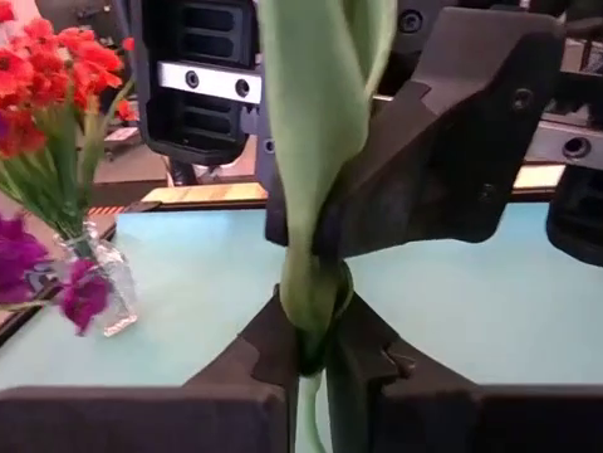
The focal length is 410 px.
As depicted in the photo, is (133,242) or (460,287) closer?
(460,287)

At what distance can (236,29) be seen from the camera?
0.14m

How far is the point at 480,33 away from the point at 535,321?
1.233 feet

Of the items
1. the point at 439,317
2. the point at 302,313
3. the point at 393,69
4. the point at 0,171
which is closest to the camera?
the point at 302,313

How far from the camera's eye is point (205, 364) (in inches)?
15.90

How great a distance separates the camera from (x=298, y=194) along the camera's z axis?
0.08 metres

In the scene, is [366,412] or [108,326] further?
[108,326]

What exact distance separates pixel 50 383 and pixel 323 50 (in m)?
0.47

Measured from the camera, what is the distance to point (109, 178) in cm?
372.8

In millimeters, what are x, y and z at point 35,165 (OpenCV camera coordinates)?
(-238, -55, 345)

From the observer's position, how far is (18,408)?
0.03 m

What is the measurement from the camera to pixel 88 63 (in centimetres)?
30.5

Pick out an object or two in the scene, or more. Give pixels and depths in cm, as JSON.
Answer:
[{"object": "pale green stem", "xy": [312, 164], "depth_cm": 7.5}]

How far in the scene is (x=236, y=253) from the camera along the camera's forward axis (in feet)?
1.90

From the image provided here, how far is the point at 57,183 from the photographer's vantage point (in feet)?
1.20

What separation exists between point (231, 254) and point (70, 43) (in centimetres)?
34.0

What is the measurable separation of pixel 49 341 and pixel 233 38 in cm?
46.9

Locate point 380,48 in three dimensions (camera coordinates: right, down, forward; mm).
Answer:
(15, -34, 78)
